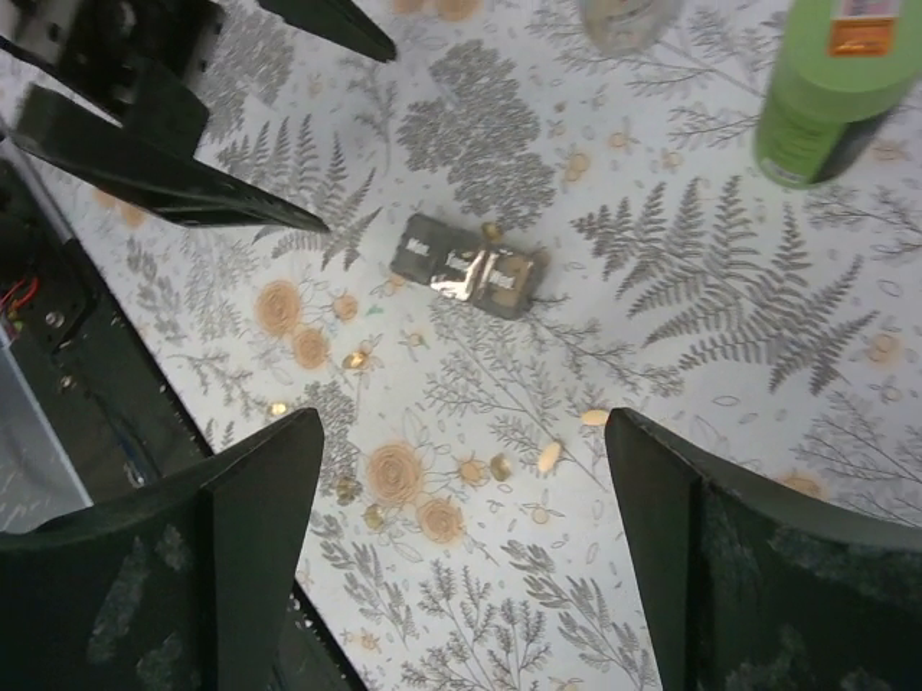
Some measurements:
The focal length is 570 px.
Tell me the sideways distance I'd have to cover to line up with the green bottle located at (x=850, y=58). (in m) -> Right by 0.132 m.
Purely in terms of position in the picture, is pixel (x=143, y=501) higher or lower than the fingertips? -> Lower.
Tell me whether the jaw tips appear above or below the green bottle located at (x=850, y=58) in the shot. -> Below.
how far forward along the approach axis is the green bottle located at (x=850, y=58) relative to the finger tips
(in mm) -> 115 mm.
